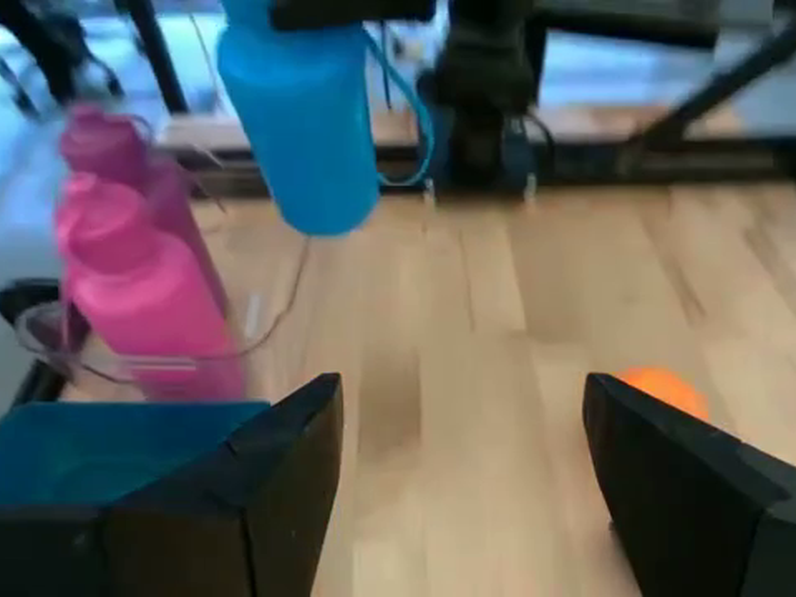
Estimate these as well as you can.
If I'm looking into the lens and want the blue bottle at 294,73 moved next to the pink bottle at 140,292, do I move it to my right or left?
Right
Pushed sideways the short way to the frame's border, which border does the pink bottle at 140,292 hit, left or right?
Left
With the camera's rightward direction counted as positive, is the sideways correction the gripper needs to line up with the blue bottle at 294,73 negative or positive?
Negative
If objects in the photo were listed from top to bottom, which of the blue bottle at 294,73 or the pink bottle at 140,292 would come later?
The pink bottle
